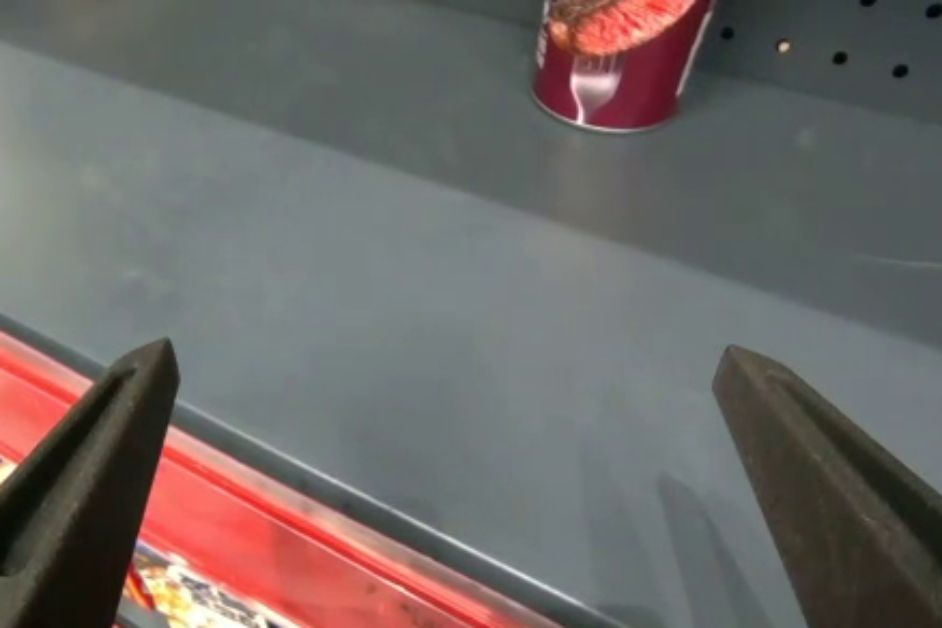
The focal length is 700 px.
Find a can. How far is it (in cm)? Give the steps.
Location: (616, 44)
Edge pixels: (538, 66), (691, 66)
Size in pixels = 691 - 538 = 153 px
Physical size ≈ 7.2 cm
Distance = focal length × physical size / size in pixels = 700 × 7.2 / 153 = 32.9 cm
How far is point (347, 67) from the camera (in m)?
0.361
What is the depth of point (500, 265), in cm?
26.6
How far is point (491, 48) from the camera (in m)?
0.372
